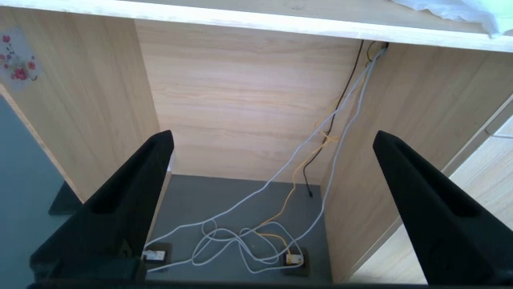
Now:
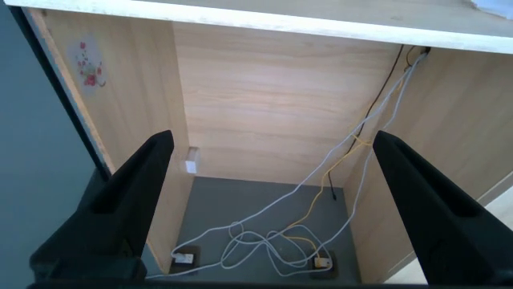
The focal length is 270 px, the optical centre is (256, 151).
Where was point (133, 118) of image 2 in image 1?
[82, 113]
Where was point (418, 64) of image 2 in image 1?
[378, 59]
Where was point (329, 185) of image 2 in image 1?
[304, 182]
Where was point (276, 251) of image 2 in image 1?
[248, 248]
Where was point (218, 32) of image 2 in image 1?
[179, 29]
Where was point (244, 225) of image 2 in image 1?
[217, 223]
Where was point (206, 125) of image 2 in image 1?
[177, 122]
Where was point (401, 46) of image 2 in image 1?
[362, 42]
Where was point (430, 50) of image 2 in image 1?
[388, 45]
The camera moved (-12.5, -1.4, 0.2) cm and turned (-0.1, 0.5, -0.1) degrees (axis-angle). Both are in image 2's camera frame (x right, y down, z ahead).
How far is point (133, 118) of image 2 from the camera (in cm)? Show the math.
Same point in image 1: (82, 113)
Lens distortion: small
With the camera's turn undone = (82, 113) rotated by (0.1, -0.5, 0.1) degrees = (79, 112)
Disparity in x = 79 - 133 = -54 px
Pixels from centre = 79 - 256 = -177 px
Depth = (focal length * move right - pixels from centre * move ahead) / disparity = (270 * (-12.5) - (-177) * 0.2) / (-54) = (-3375 - (-35.4)) / (-54) = -3339.6 / (-54) = 61.8 cm
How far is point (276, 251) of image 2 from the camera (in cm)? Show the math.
Same point in image 1: (248, 248)
Lens distortion: small
With the camera's turn undone = (248, 248) rotated by (0.1, -0.5, 0.1) degrees = (245, 247)
Disparity in x = 245 - 276 = -31 px
Pixels from centre = 245 - 256 = -11 px
Depth = (focal length * move right - pixels from centre * move ahead) / disparity = (270 * (-12.5) - (-11) * 0.2) / (-31) = (-3375 - (-2.2)) / (-31) = -3372.8 / (-31) = 108.8 cm
